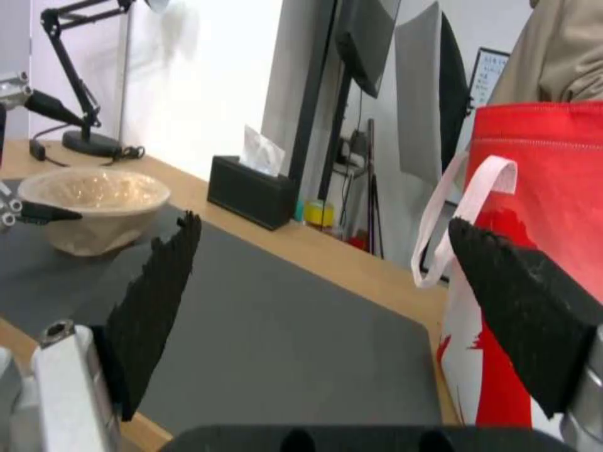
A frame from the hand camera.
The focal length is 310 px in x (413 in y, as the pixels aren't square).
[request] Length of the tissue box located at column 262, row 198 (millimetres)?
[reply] 230 mm end to end.
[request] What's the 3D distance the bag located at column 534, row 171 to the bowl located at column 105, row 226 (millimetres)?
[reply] Around 488 mm, point to point.
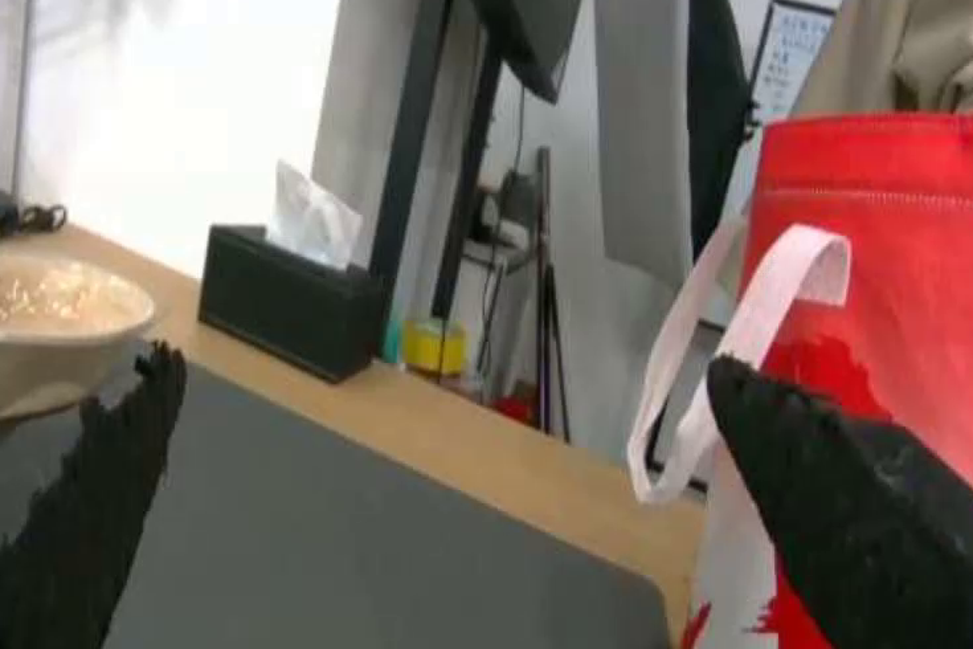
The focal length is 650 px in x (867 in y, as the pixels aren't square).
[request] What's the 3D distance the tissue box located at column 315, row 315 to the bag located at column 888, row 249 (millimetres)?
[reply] Around 584 mm, point to point.
